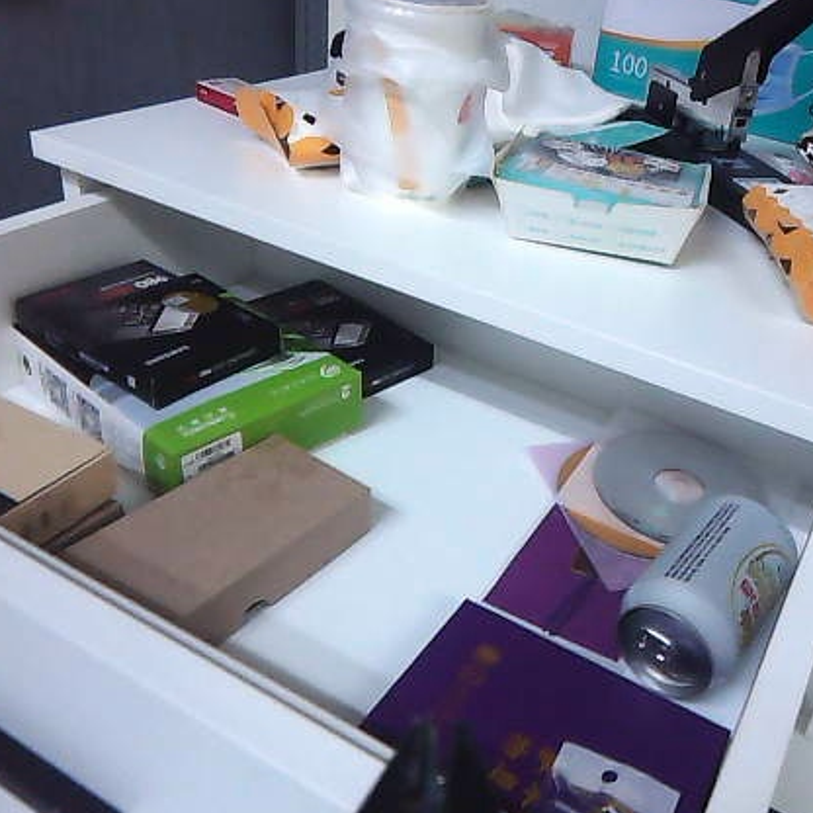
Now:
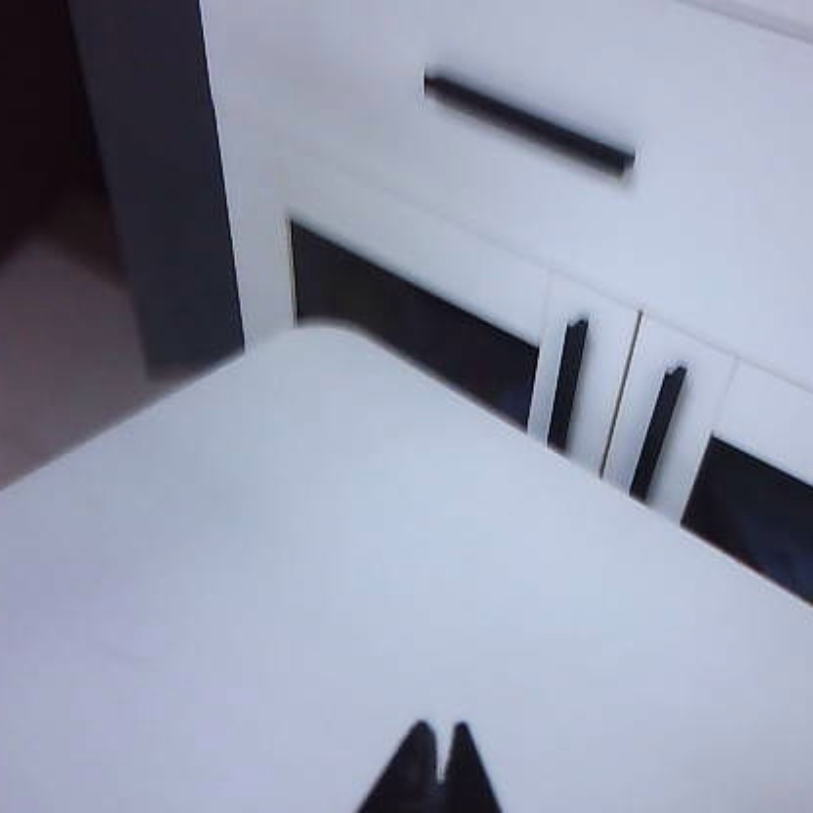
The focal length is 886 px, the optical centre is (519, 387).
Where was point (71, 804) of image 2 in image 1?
out of view
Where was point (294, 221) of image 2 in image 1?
hidden
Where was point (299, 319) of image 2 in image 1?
hidden
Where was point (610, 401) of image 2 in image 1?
hidden
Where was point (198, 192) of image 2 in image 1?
hidden
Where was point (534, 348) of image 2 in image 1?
hidden
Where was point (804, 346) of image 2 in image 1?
hidden
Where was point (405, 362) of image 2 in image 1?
hidden
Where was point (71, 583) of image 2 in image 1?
out of view
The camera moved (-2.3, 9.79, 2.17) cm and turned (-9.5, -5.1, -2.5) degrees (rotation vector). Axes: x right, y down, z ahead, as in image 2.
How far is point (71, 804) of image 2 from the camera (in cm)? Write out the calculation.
In image 1: out of view, so can't triangulate
Depth by eye ≈ 41.8 cm
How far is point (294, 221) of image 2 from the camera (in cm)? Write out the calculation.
In image 1: hidden, so can't triangulate
Depth by eye ≈ 75.2 cm
